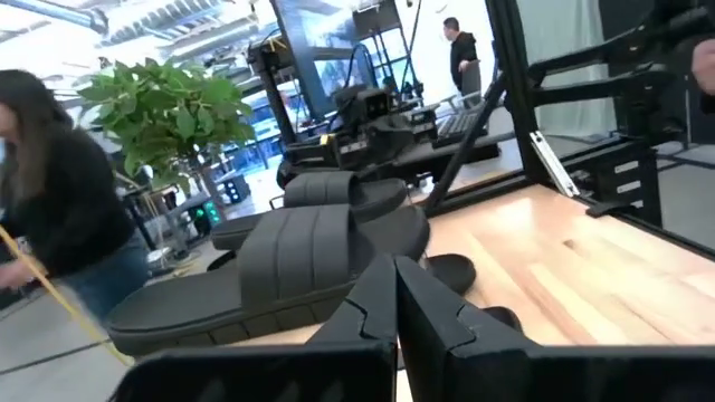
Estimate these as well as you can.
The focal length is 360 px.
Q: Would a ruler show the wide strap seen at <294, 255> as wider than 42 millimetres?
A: yep
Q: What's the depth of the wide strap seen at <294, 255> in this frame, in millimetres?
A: Depth: 233 millimetres.
